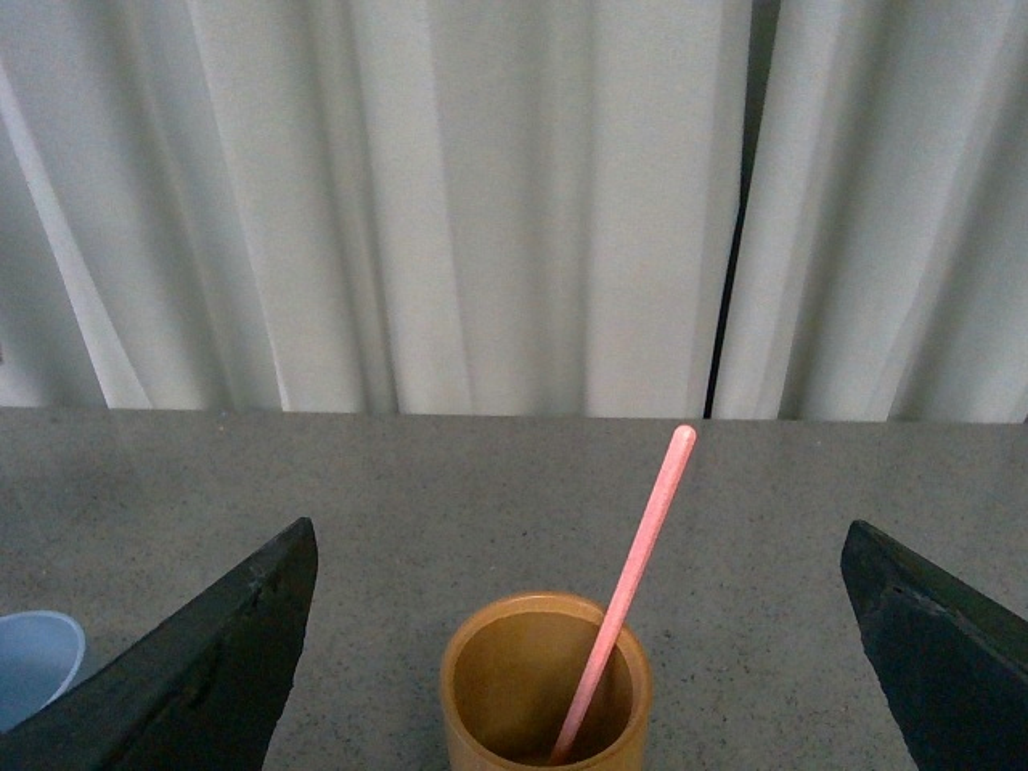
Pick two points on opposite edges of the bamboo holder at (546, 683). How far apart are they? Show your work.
Actual size ≈ 8.2 cm
Edge pixels: (440, 681), (651, 681)
Size in pixels = 651 - 440 = 211 px
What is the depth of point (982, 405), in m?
0.641
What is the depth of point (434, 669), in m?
0.396
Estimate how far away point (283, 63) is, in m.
0.492
